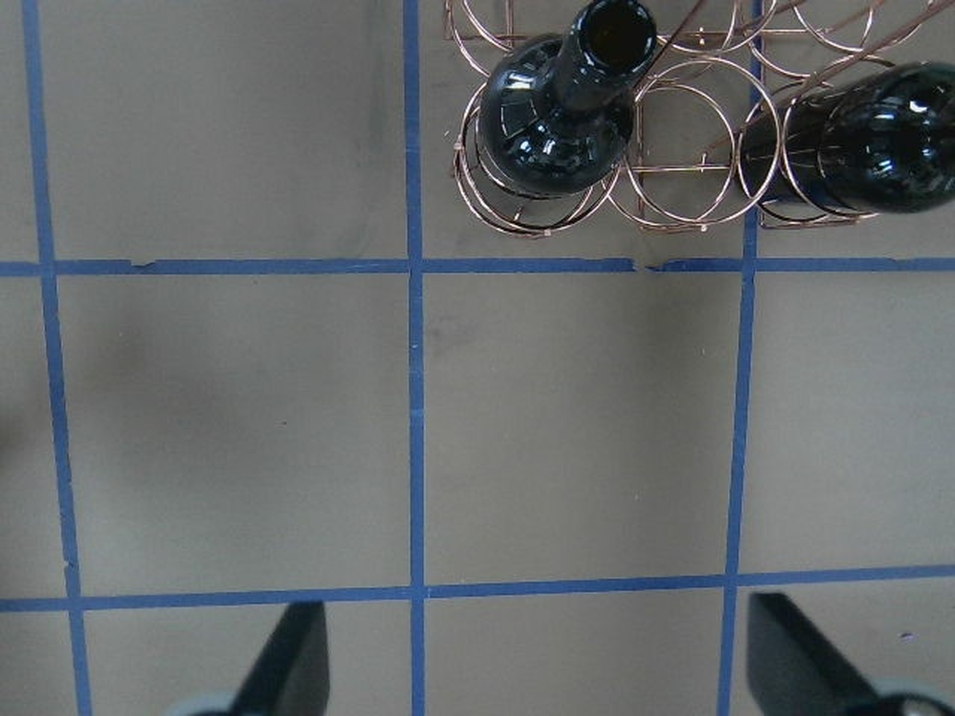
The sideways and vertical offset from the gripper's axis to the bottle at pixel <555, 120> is 1.8cm right and 14.5cm up.
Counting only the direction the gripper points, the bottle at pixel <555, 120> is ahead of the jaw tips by 13.8cm.
